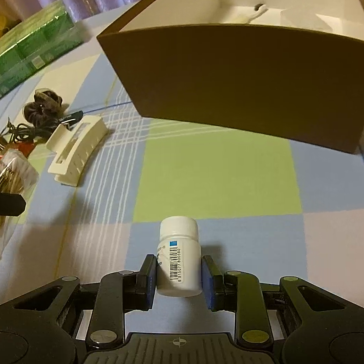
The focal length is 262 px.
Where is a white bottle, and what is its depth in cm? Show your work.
Location: (180, 258)
Opposite edges: (178, 216), (179, 297)
Apparent span = √((179 − 178)² + (297 − 216)²) = 81 px
Physical span ≈ 4.4 cm
Distance = focal length × physical span / apparent span = 262 × 4.4 / 81 = 14.2 cm
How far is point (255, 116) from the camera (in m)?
0.225
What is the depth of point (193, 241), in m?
0.140
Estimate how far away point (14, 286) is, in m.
0.231
